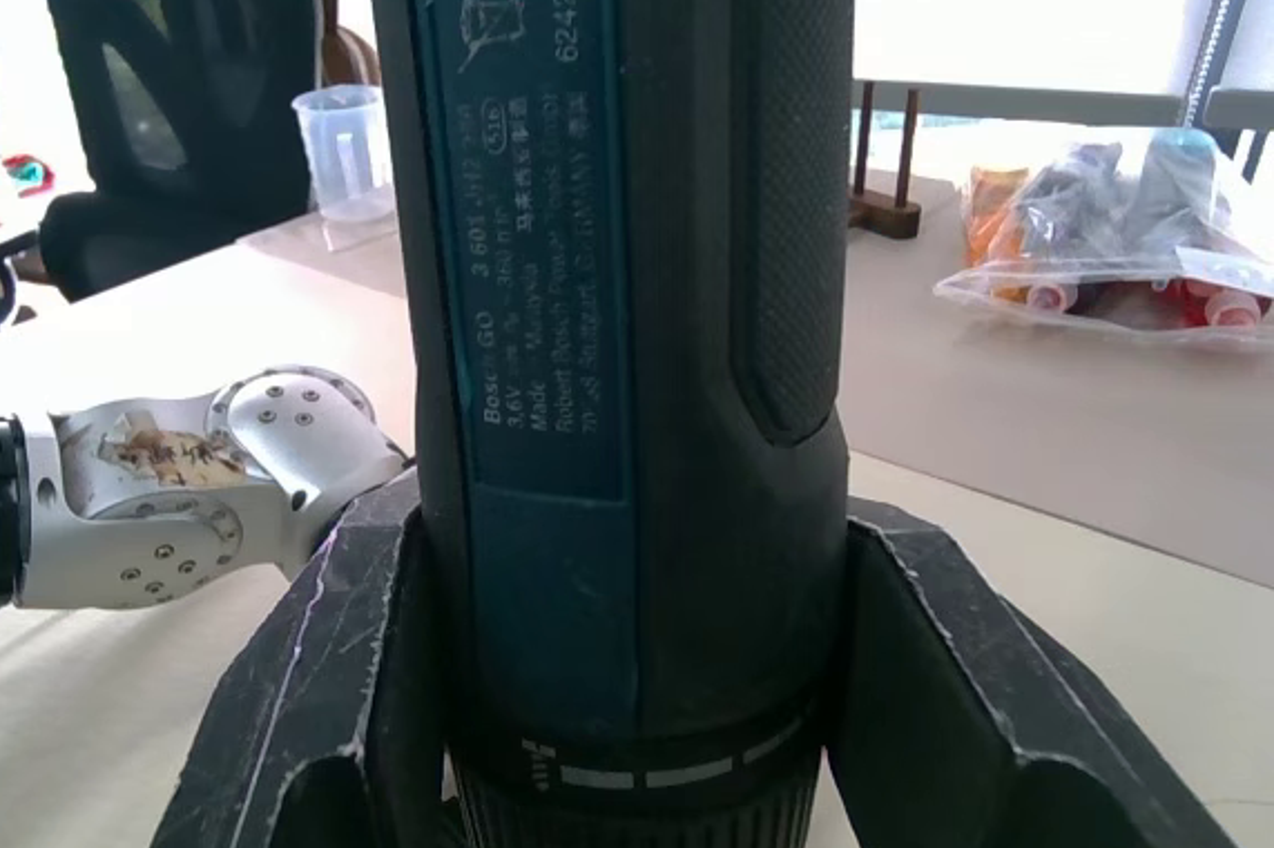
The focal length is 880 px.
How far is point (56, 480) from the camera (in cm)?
25.4
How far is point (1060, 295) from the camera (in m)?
0.447
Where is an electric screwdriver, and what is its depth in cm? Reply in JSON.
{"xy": [616, 54], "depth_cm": 5.7}
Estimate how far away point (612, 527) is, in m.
0.064
